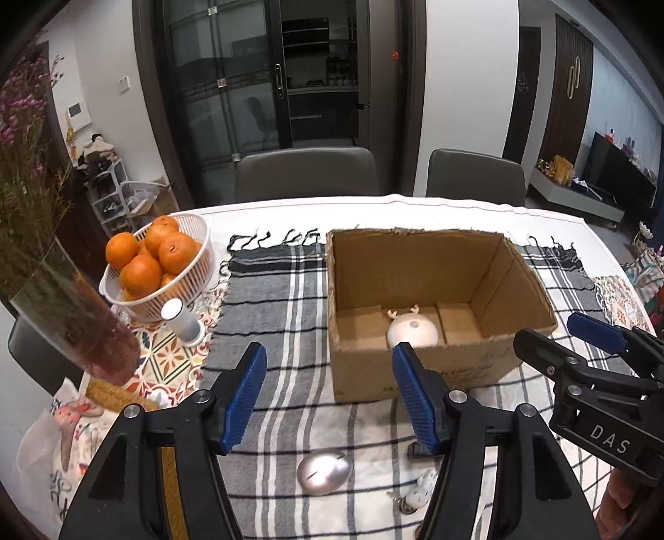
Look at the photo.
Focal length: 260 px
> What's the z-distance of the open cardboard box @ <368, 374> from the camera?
I'd say 21.0 centimeters.
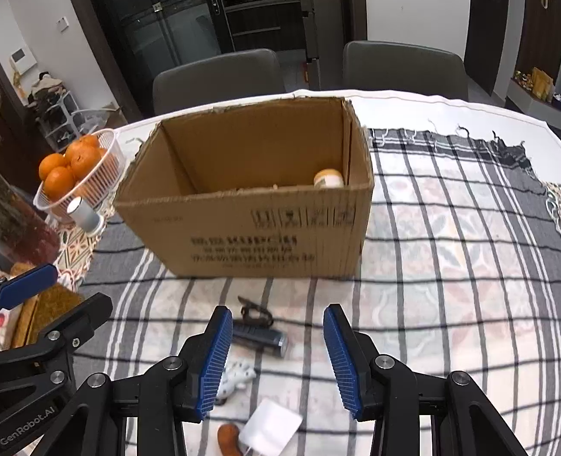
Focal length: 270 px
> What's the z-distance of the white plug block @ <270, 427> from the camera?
I'd say 19.5 centimeters.
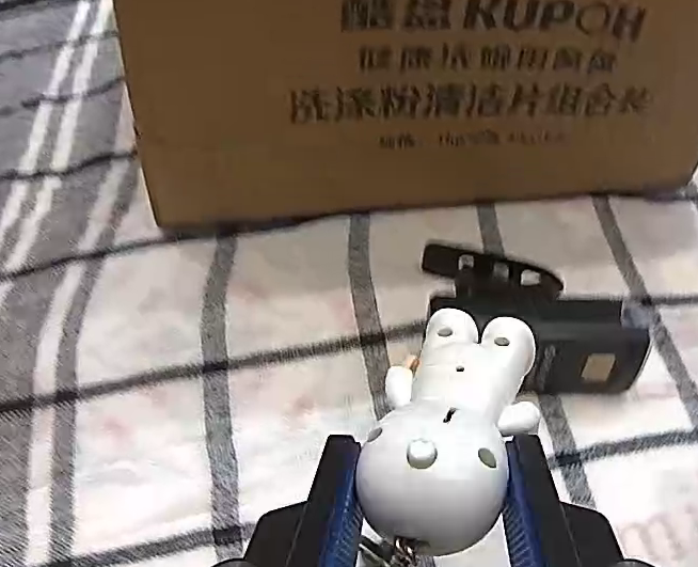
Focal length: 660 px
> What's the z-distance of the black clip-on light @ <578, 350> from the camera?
I'd say 18.9 centimeters.
